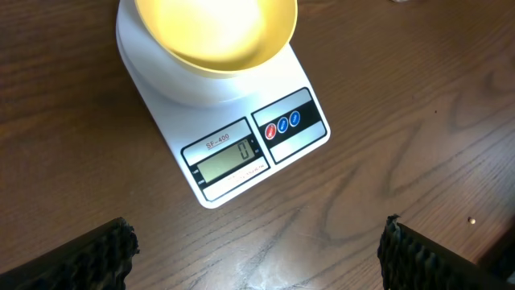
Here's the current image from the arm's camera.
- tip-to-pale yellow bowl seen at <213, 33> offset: Left: 3.9 centimetres, up: 6.0 centimetres, forward: 17.2 centimetres
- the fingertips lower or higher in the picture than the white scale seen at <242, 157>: Lower
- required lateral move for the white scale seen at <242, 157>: Left
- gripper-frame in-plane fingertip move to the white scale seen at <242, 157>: Left: 1.6 centimetres, down: 4.6 centimetres
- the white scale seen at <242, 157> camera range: 24.4 centimetres
